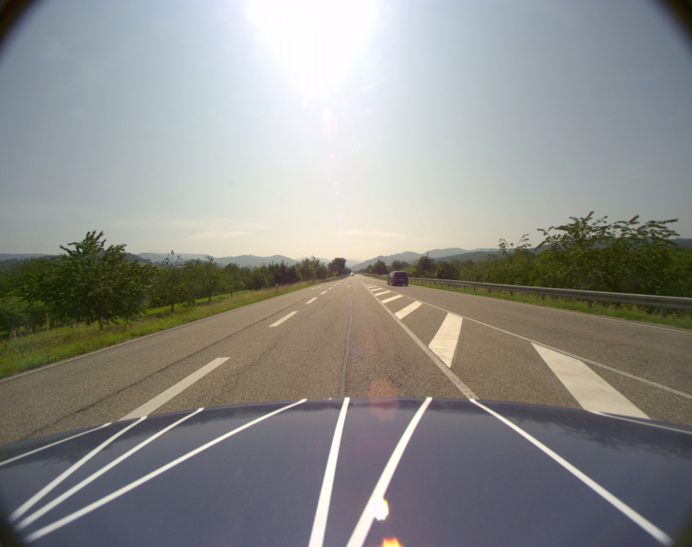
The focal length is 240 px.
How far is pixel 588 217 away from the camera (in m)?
14.8

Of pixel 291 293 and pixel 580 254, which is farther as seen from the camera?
pixel 291 293

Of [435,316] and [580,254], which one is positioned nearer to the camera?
[435,316]

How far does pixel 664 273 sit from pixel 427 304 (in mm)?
16557

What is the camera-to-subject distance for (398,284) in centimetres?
2494

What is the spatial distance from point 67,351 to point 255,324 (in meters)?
4.92

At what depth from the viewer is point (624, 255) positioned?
14575mm

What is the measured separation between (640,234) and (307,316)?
19450 millimetres

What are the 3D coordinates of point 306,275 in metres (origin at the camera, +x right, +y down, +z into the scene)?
(-8.21, -0.14, 49.32)

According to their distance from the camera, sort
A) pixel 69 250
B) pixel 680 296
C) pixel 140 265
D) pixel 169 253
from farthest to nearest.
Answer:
pixel 169 253 > pixel 140 265 > pixel 69 250 > pixel 680 296

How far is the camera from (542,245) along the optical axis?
58.1 ft

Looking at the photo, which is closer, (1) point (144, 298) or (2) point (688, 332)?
(2) point (688, 332)

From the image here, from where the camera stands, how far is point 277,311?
11.6 m

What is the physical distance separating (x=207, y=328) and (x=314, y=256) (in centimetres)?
4985

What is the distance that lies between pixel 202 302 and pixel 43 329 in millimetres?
16053

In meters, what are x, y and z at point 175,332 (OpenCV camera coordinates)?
(-5.95, 1.94, 8.42)

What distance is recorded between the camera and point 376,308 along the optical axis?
11.2 metres

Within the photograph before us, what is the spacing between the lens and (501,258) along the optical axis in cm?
2304

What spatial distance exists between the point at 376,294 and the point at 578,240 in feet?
43.9

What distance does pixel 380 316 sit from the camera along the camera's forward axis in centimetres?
924

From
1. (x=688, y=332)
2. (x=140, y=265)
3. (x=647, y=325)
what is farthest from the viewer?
(x=140, y=265)

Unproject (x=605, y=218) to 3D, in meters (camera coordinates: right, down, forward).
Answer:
(17.53, -3.95, 16.51)

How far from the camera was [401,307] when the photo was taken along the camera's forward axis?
1128 centimetres
